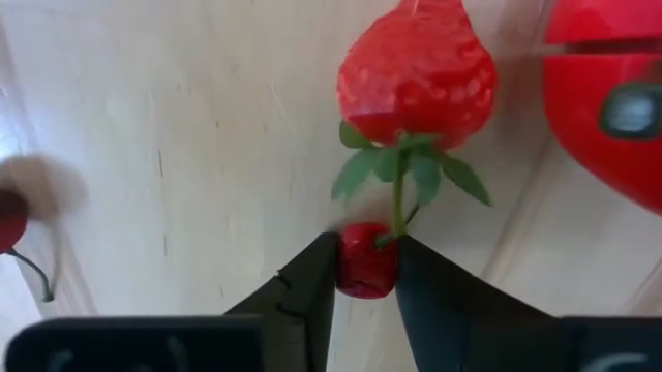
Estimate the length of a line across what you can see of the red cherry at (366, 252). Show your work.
True size ≈ 2.2 cm
Opposite edges: (366, 223), (366, 298)
Apparent size = 298 − 223 = 75 px
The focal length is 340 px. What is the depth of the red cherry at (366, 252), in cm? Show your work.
Distance from the camera = focal length × true size / apparent size = 340 × 2.2 / 75 = 10.0 cm
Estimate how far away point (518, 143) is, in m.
0.09
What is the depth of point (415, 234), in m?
0.11
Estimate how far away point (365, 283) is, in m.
0.10
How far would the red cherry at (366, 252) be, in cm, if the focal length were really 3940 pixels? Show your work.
Distance from the camera = focal length × true size / apparent size = 3940 × 2.2 / 75 = 115.6 cm
